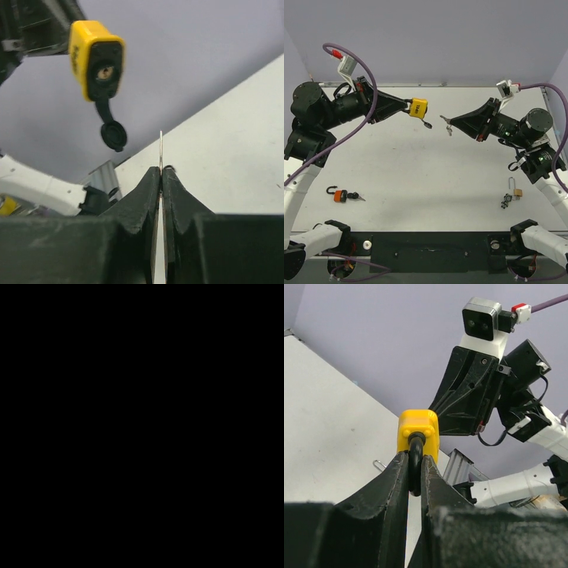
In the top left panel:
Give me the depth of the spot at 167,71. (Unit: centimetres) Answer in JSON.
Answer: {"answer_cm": 79.9}
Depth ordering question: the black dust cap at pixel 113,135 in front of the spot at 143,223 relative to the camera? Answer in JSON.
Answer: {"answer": false}
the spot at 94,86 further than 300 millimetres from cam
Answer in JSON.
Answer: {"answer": false}
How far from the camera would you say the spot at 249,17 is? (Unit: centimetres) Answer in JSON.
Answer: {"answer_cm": 77.1}
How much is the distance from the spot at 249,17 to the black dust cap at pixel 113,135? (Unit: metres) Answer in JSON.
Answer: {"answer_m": 0.784}
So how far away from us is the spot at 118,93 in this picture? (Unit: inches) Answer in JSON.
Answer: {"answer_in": 31.4}
